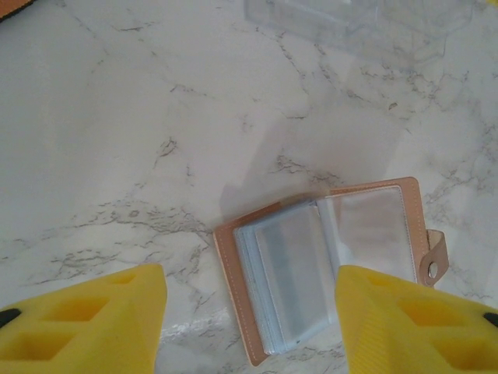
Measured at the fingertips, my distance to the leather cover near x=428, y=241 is 17.3 cm.
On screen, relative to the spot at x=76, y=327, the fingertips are higher.
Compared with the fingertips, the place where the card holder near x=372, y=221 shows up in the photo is higher.
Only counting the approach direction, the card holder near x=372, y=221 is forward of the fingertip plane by 11.5 cm.
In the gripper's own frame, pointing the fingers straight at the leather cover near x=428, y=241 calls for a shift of 12.4 cm to the right and 6.7 cm down.
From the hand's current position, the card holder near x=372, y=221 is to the right.
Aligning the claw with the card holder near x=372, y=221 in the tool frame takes 8.9 cm to the right and 6.1 cm down.
